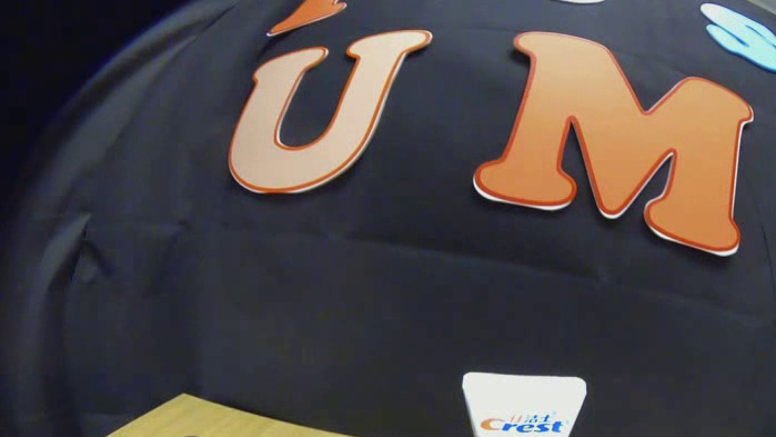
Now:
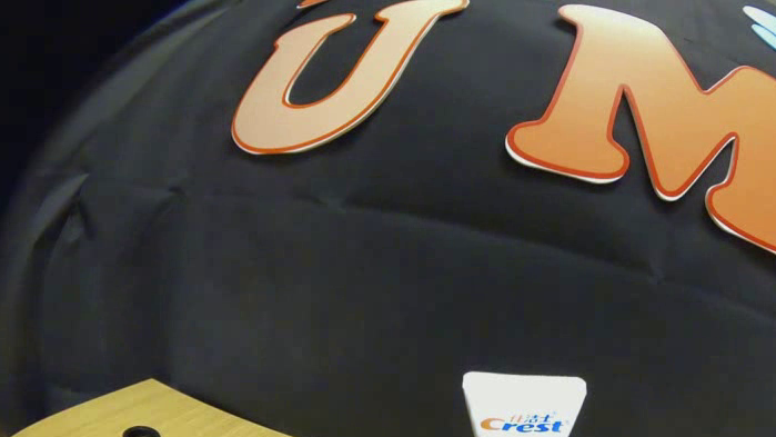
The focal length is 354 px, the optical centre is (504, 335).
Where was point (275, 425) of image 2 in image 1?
[302, 422]
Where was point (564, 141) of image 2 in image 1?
[521, 176]
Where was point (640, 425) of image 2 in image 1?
[603, 401]
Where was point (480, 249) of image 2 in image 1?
[460, 270]
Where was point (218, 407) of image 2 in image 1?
[247, 413]
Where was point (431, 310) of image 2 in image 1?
[426, 320]
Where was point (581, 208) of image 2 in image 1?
[538, 231]
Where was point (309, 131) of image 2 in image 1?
[305, 173]
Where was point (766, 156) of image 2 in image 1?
[703, 166]
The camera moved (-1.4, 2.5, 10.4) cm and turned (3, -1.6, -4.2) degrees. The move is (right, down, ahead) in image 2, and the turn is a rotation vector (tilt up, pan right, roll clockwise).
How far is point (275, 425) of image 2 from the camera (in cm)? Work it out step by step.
Same point in image 1: (302, 422)
Lens distortion: too large to triangulate
Estimated depth ≈ 43.7 cm
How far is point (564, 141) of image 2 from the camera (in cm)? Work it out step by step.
Same point in image 1: (521, 176)
Lens distortion: too large to triangulate
Estimated depth ≈ 33.1 cm
